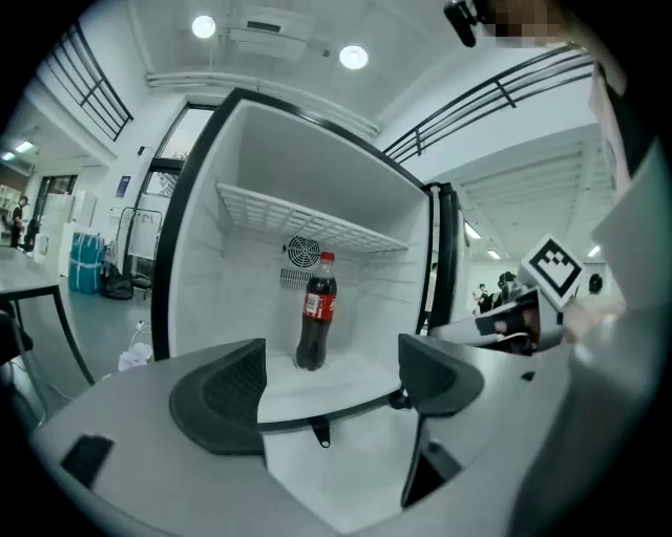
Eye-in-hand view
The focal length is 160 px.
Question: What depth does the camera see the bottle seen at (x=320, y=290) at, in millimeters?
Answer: 302 mm

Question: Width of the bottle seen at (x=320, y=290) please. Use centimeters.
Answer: 5.5 cm

